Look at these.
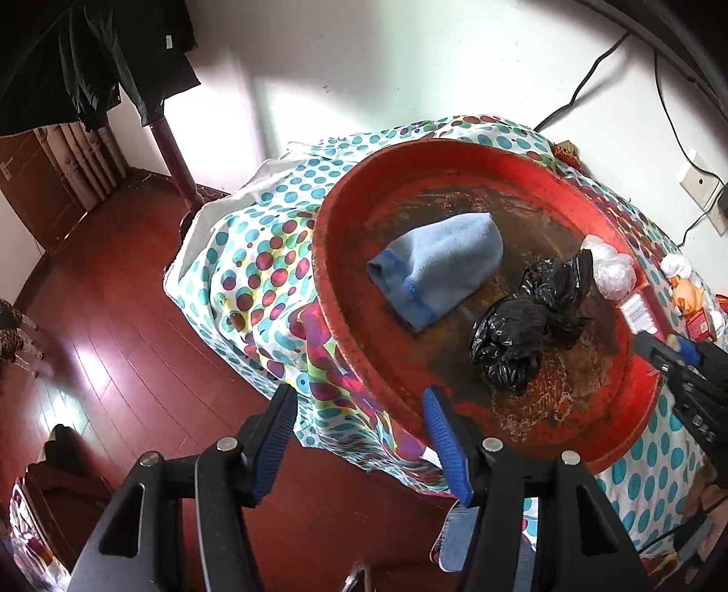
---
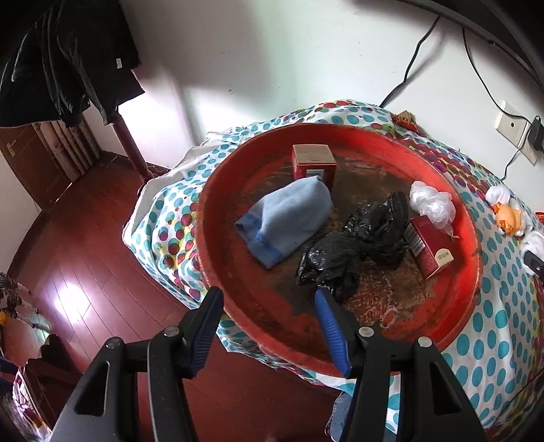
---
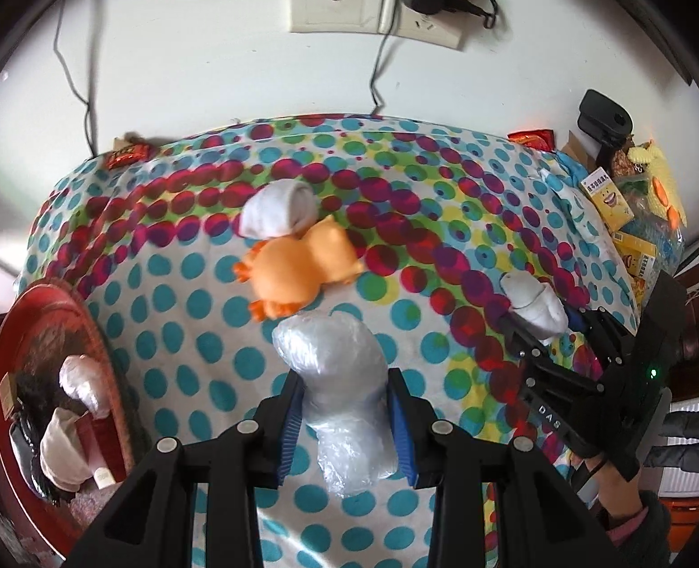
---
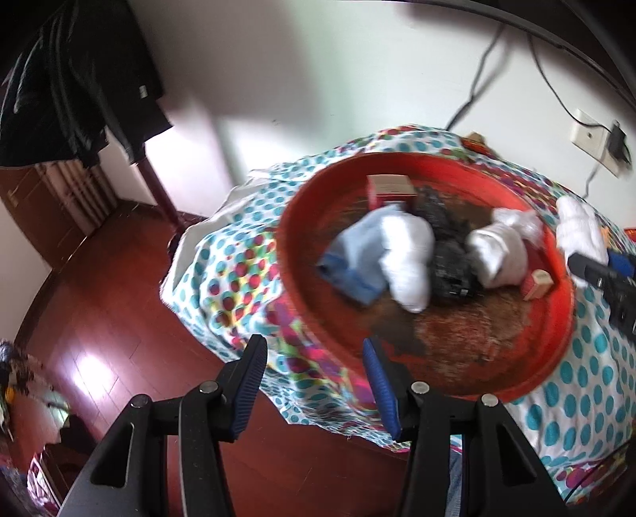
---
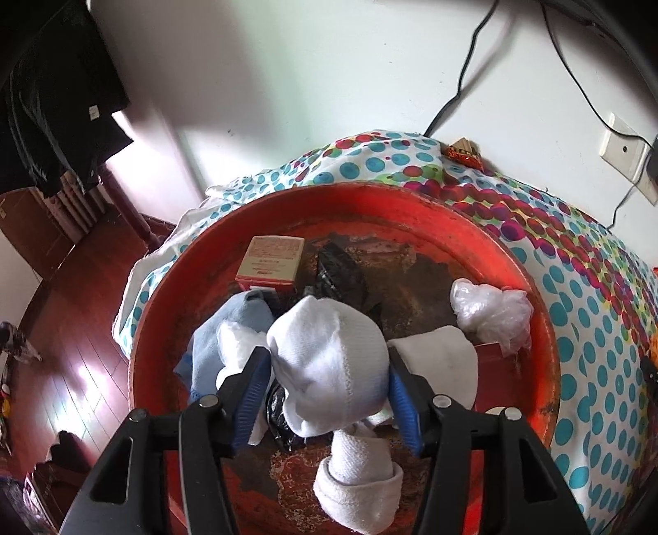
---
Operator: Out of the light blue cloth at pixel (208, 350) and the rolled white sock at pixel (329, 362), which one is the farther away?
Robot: light blue cloth
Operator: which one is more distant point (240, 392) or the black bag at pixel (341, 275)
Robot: black bag at pixel (341, 275)
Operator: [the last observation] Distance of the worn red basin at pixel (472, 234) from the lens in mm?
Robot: 198
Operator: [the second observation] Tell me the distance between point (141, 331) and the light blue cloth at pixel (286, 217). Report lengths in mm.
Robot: 877
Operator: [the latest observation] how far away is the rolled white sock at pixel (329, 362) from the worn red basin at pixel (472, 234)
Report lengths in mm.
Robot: 184
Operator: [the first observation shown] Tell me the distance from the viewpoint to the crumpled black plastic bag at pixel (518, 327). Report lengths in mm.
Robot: 138
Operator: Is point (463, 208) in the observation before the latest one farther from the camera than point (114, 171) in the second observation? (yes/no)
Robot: No.
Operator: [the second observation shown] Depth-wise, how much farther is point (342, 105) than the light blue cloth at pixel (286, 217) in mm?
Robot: 166
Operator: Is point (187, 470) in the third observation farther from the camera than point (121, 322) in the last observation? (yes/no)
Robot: No.
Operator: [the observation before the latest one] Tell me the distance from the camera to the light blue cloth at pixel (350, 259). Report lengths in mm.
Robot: 204
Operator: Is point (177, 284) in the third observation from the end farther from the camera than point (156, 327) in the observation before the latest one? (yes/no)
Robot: No.
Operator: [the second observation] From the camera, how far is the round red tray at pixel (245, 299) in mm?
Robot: 178
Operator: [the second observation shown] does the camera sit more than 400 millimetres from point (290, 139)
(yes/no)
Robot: No.
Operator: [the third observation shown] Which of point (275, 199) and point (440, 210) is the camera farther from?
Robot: point (440, 210)
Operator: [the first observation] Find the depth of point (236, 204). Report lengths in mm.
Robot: 456
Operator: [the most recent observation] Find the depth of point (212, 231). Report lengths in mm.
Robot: 220
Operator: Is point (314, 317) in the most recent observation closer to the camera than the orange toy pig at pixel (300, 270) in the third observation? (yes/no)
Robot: Yes.
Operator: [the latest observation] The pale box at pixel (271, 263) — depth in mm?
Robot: 178
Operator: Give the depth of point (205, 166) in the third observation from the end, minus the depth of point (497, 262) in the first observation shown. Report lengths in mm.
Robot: 65
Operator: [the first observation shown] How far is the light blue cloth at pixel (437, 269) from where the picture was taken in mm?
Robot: 174
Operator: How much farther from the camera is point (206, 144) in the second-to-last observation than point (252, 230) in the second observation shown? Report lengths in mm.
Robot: 553
